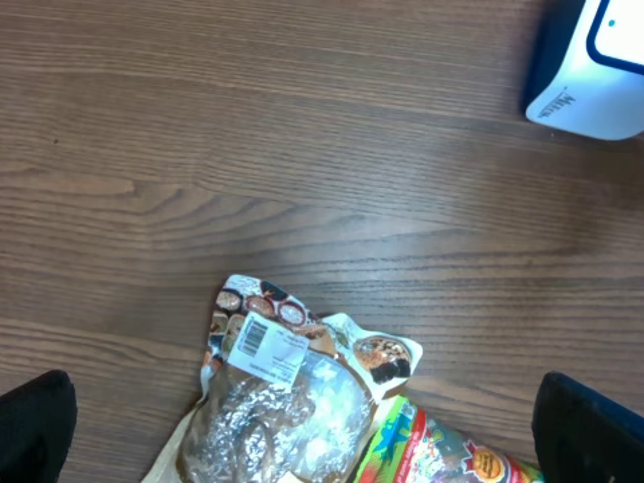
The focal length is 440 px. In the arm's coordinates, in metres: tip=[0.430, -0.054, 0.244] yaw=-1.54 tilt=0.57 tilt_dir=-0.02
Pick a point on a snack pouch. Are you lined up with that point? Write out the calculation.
Snack pouch: pixel (306, 374)
Going straight down, the gripper lands at: (288, 323)
Gap right in the picture ~ 0.013 m
Gap up in the picture ~ -0.035 m
Picture right, in the arm's axes = (cos(yaw), sin(yaw)) = (cos(-1.54), sin(-1.54)) = (0.031, -1.000)
Picture up, in the arm's axes = (-sin(yaw), cos(yaw)) = (1.000, 0.031)
Move = gap right * picture right + gap up * picture up = 0.013 * (0.031, -1.000) + (-0.035) * (1.000, 0.031) = (-0.035, -0.014) m
Goal = tip + move = (0.430, -0.054) + (-0.035, -0.014) = (0.395, -0.068) m
Length of the move = sqrt((-0.035)**2 + (-0.014)**2) = 0.038 m
Lined up (within 0.02 m)? 0.038 >= 0.02, so no
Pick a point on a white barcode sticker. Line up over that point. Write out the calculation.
White barcode sticker: pixel (267, 353)
Going straight down, the gripper lands at: (288, 323)
Gap right in the picture ~ -0.015 m
Gap up in the picture ~ -0.022 m
Picture right, in the arm's axes = (cos(yaw), sin(yaw)) = (cos(-1.54), sin(-1.54)) = (0.031, -1.000)
Picture up, in the arm's axes = (-sin(yaw), cos(yaw)) = (1.000, 0.031)
Move = gap right * picture right + gap up * picture up = -0.015 * (0.031, -1.000) + (-0.022) * (1.000, 0.031) = (-0.022, 0.014) m
Goal = tip + move = (0.430, -0.054) + (-0.022, 0.014) = (0.408, -0.040) m
Length of the move = sqrt((-0.022)**2 + 0.014**2) = 0.026 m
Already lined up (within 0.02 m)? 0.026 >= 0.02, so no
